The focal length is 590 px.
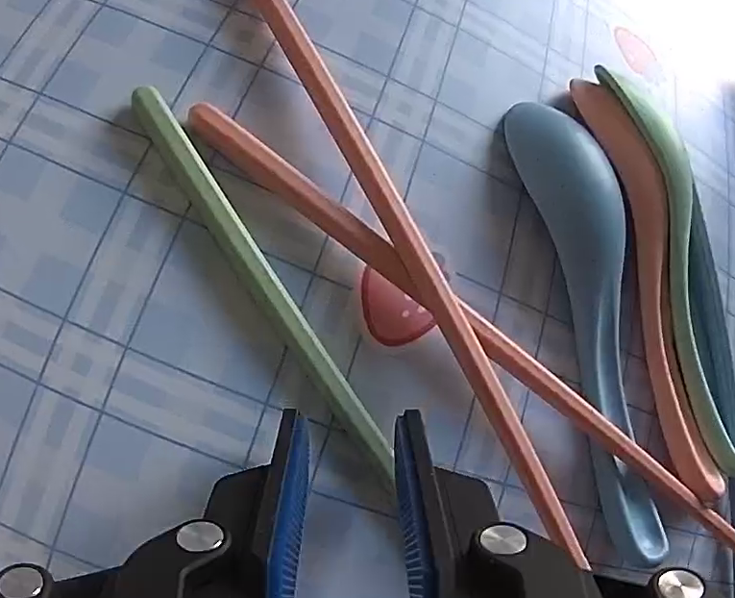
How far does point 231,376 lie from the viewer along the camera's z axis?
133mm

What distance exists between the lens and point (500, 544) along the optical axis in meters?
0.076

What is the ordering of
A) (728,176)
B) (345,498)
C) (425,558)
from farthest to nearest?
(728,176), (345,498), (425,558)

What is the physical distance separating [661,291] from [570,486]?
68mm

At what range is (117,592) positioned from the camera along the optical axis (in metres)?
0.063

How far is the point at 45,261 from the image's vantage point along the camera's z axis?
12.4 centimetres

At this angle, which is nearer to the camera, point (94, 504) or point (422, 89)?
point (94, 504)

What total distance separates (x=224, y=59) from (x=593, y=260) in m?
0.118

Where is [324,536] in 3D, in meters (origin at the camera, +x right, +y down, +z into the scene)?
(-0.010, 0.056, 0.132)

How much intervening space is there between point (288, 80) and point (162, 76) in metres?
0.035

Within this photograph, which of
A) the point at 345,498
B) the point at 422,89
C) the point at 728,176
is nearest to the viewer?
the point at 345,498

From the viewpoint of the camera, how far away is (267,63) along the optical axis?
155mm

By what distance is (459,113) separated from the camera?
173mm

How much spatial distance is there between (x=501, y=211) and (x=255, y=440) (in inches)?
3.74

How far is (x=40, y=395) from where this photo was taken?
0.385ft

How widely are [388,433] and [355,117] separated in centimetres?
8.6

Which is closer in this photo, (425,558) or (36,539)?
(425,558)

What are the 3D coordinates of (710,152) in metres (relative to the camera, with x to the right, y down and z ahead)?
(0.148, -0.061, 0.218)

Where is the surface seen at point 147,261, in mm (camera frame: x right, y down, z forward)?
(-52, -8, 132)

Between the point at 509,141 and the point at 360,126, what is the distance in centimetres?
4.6

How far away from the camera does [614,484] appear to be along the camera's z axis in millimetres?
154

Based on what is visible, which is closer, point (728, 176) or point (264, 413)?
point (264, 413)

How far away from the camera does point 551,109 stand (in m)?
0.175
